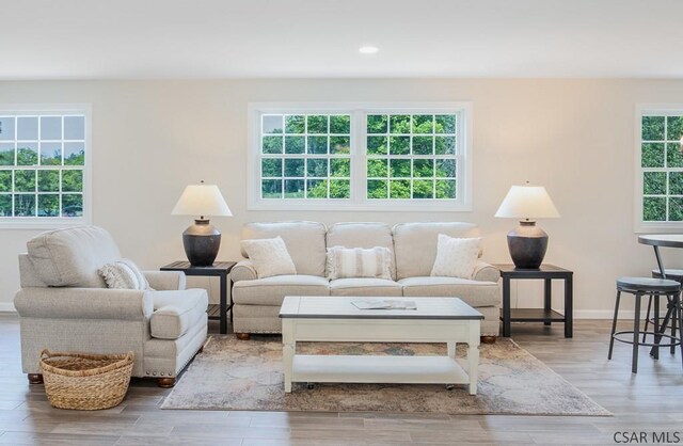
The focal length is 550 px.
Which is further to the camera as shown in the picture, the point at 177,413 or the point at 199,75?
the point at 199,75

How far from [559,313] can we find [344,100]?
9.83ft

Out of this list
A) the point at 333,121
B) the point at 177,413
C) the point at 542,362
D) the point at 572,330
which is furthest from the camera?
the point at 333,121

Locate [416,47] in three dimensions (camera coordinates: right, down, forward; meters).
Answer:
(0.61, -1.42, 4.49)

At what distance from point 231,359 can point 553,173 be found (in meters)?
3.63

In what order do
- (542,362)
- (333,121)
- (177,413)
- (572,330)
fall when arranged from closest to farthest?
(177,413), (542,362), (572,330), (333,121)

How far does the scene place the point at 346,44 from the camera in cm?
440

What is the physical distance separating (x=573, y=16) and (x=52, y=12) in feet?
11.4

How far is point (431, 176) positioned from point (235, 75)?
7.33 ft

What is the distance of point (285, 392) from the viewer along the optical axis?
330cm

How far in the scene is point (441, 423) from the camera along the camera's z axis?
288cm

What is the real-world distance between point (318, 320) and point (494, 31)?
2472mm

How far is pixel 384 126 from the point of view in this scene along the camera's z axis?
5.77m

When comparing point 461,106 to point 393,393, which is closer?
point 393,393

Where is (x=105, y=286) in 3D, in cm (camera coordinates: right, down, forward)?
(-156, 42, 365)

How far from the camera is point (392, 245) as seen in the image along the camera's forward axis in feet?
17.3

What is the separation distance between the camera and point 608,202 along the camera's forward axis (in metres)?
5.55

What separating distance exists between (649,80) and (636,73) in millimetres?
357

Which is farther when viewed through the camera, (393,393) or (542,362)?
(542,362)

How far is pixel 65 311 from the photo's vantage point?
3332 millimetres

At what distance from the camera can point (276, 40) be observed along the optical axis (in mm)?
4289

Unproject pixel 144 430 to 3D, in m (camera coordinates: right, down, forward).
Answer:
(-0.98, 1.03, 2.76)

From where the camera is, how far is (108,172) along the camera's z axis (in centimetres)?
568
